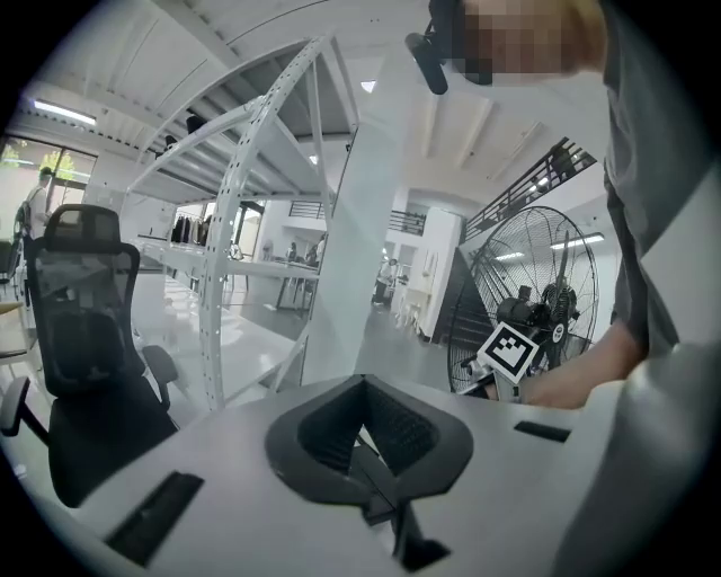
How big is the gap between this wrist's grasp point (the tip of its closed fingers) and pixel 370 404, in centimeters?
2.5

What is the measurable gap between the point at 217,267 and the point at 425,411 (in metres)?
0.402

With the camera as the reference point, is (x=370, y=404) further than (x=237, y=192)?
No

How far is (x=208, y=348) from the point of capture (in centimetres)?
30.3

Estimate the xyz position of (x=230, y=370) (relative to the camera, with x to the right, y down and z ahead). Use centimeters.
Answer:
(-48.2, 30.9, 51.2)

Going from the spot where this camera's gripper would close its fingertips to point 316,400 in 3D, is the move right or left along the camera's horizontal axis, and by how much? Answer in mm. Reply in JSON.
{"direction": "left", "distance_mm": 29}

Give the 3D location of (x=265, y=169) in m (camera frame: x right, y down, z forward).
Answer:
(-0.426, -0.544, 0.624)

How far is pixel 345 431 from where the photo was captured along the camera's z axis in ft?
0.269

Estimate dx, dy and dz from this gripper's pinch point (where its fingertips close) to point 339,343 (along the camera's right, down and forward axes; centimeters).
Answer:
(-9.4, 19.8, 64.1)

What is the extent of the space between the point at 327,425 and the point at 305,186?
37.22 inches

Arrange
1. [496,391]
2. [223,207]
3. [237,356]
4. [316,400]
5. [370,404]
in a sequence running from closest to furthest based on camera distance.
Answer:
[316,400], [370,404], [496,391], [223,207], [237,356]

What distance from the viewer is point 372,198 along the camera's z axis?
0.672m

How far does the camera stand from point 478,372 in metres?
0.186

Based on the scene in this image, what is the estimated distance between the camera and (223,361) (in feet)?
1.781

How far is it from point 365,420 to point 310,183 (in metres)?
0.893

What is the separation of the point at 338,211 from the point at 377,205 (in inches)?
6.68

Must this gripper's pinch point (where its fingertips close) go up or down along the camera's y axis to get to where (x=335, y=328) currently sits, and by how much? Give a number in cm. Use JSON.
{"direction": "down", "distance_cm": 12.8}

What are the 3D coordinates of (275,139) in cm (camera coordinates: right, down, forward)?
(-26.8, -48.2, 40.8)

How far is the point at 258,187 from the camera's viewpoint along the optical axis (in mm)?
836

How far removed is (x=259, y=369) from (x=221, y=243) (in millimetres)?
523

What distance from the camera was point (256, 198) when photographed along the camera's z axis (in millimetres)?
949

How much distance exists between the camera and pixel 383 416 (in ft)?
0.268

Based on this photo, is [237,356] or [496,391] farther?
[237,356]

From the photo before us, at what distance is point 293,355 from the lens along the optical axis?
2.329 feet

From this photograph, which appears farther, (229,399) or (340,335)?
(340,335)

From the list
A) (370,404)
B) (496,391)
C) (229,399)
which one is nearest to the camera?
(370,404)
